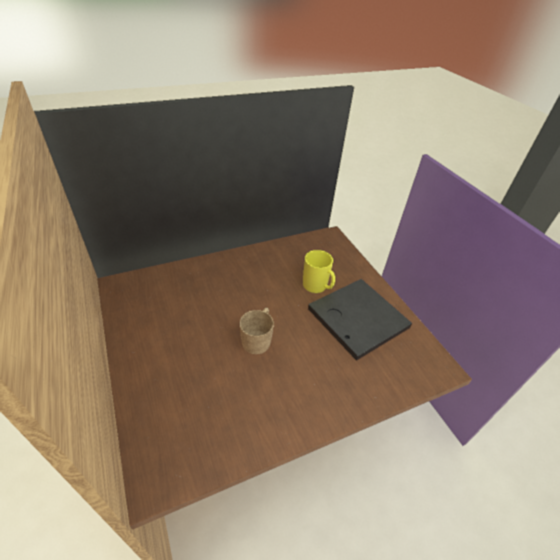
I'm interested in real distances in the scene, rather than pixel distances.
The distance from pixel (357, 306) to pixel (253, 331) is 12.8 inches.
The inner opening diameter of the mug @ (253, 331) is 3.4 inches.
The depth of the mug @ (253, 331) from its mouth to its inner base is 3.2 inches.
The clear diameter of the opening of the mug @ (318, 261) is 3.1 inches.
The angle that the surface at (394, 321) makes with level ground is 0 deg.
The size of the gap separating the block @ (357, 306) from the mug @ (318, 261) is 0.5 inches.
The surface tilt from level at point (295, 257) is 0 deg.
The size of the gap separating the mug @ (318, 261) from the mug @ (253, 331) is 7.2 inches.
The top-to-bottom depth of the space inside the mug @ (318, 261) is 4.1 inches.
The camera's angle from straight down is 46 deg.
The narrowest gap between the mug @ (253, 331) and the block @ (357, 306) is 5.3 inches.
